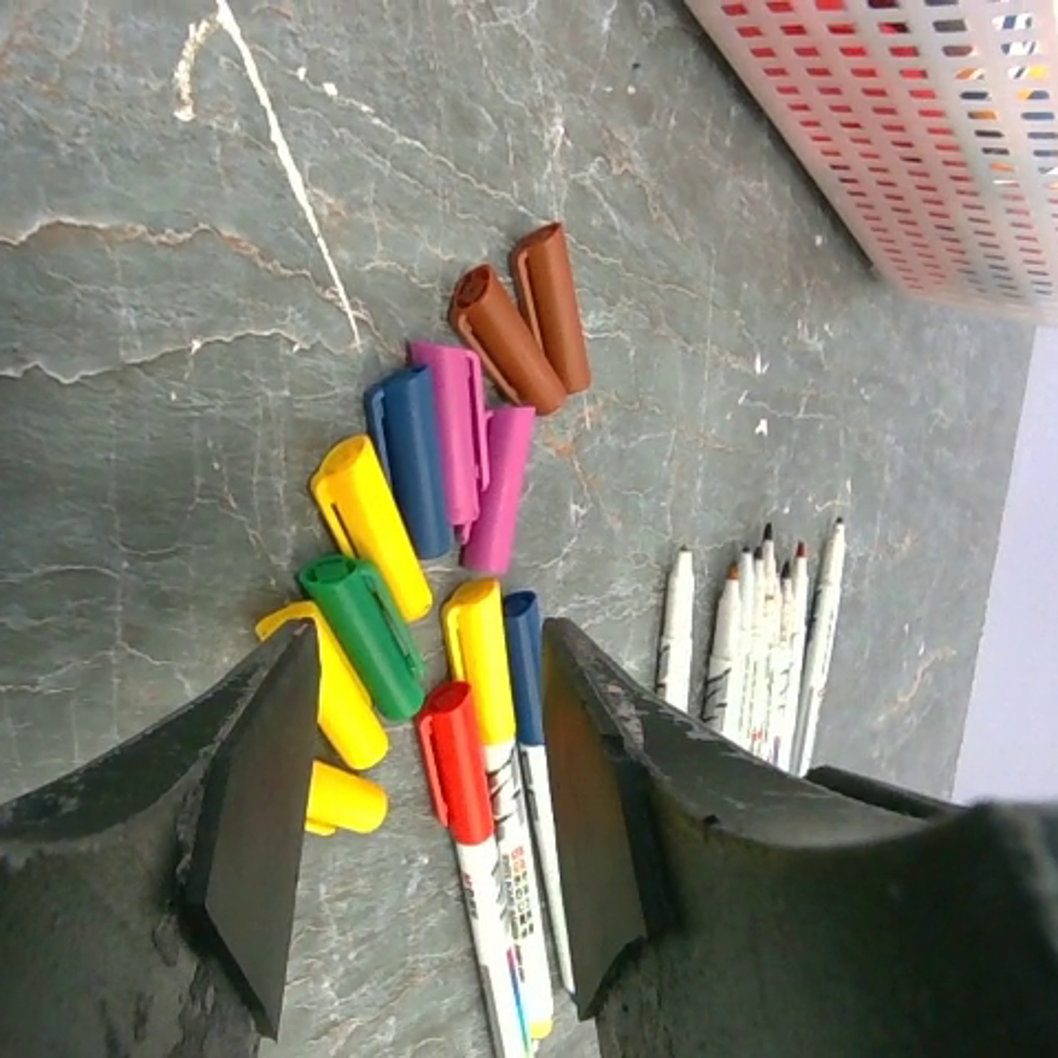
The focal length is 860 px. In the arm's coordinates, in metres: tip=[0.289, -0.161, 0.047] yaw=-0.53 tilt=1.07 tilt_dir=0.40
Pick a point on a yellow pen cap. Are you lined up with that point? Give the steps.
Yellow pen cap: at (351, 494)
Spot straight below the gripper: (315, 615)
Offset right in the image ≈ 0.007 m
Offset up in the image ≈ 0.024 m
Image right, in the arm's axes = (cos(yaw), sin(yaw)) = (cos(-0.53), sin(-0.53)) = (0.863, -0.506)
Image up, in the arm's axes = (-sin(yaw), cos(yaw)) = (0.506, 0.863)
Move = offset right × image right + offset up × image up = 0.007 × (0.863, -0.506) + 0.024 × (0.506, 0.863) = (0.018, 0.017) m
New position = tip + move = (0.289, -0.161) + (0.018, 0.017) = (0.307, -0.144) m
Length of the move = √(0.018² + 0.017²) = 0.025 m
Lined up (within 0.02 m)? 0.025 ≥ 0.02, so no
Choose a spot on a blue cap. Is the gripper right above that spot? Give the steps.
Blue cap: at (519, 607)
Spot straight below the gripper: (315, 615)
Offset right in the image ≈ 0.066 m
Offset up in the image ≈ -0.008 m
Image right, in the arm's axes = (cos(yaw), sin(yaw)) = (cos(-0.53), sin(-0.53)) = (0.863, -0.506)
Image up, in the arm's axes = (-sin(yaw), cos(yaw)) = (0.506, 0.863)
Move = offset right × image right + offset up × image up = 0.066 × (0.863, -0.506) + (-0.008) × (0.506, 0.863) = (0.053, -0.040) m
New position = tip + move = (0.289, -0.161) + (0.053, -0.040) = (0.342, -0.201) m
Length of the move = √(0.053² + (-0.040)²) = 0.066 m
Lined up (within 0.02 m)? 0.066 ≥ 0.02, so no
